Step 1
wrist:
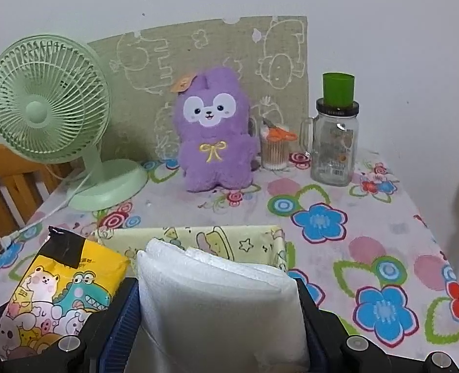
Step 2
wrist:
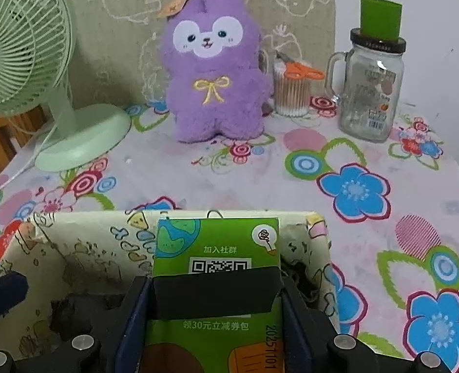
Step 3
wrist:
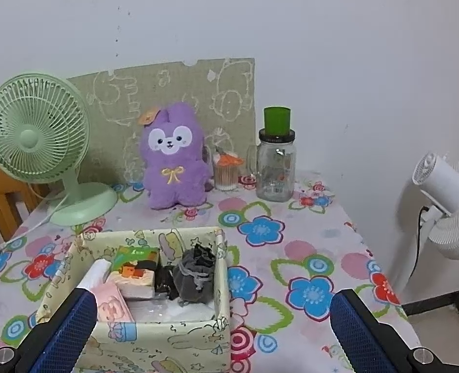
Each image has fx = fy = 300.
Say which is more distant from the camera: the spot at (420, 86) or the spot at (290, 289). the spot at (420, 86)
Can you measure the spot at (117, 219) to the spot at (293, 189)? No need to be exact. 38 cm
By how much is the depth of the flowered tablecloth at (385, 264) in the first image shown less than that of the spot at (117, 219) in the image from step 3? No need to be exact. 24 cm
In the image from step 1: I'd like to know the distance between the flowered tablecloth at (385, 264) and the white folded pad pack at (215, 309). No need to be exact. 34 cm
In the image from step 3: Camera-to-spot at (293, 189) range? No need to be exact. 66 cm
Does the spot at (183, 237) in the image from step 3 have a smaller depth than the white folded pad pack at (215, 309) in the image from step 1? no
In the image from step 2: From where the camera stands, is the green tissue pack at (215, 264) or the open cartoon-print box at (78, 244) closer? the green tissue pack
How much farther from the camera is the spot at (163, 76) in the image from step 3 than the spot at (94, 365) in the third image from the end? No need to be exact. 56 cm
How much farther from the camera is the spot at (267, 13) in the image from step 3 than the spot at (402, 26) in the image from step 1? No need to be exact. 11 cm
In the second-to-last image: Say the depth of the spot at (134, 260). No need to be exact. 19 cm
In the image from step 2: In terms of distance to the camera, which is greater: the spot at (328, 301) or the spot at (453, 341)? the spot at (453, 341)
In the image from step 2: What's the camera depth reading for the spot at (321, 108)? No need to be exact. 44 cm
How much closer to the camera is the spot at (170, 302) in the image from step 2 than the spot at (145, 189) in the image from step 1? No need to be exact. 45 cm
